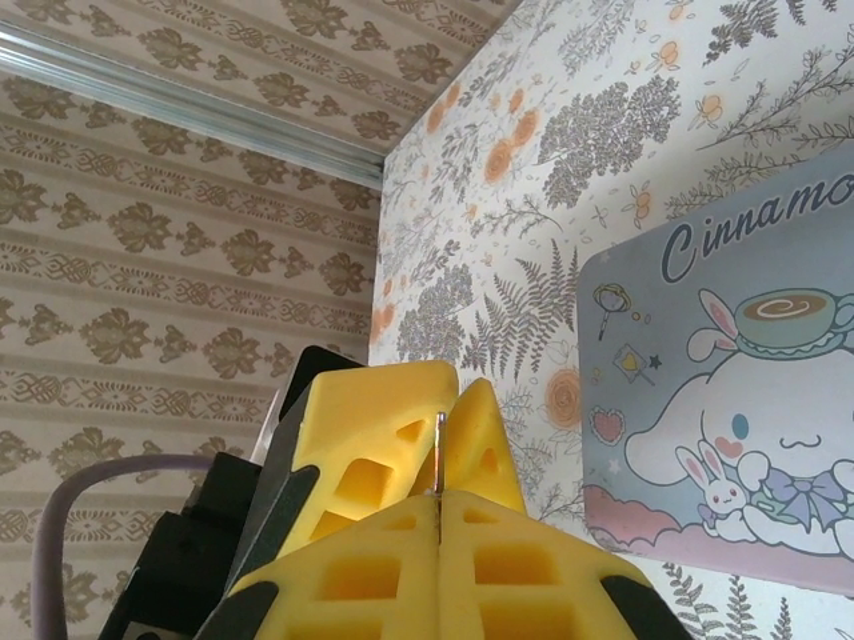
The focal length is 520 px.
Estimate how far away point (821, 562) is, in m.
0.144
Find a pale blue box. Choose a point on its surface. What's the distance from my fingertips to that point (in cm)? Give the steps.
Where the fingertips would meet: pixel (437, 518), depth ≈ 9.3 cm
Pale blue box: pixel (727, 387), depth ≈ 17.6 cm
Forward = object depth - fingertip depth = 17.6 - 9.3 = 8.3 cm
Right of the fingertips ≈ 10.0 cm
Down from the fingertips ≈ -1.3 cm
Total distance = sqrt(forward^2 + right^2 + down^2) = sqrt(8.3^2 + 10.0^2 + (-1.3)^2) = 13.1 cm
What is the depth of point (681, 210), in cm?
29.4
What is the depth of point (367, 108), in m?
0.717
